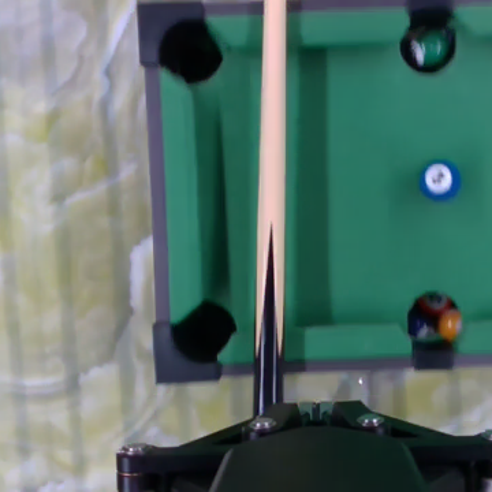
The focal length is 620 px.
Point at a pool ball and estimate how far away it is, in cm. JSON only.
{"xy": [442, 178], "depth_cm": 35.8}
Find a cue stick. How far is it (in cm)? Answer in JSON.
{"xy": [271, 156], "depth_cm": 35.1}
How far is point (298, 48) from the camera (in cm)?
36.7
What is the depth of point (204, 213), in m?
0.380
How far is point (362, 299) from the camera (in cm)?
38.7
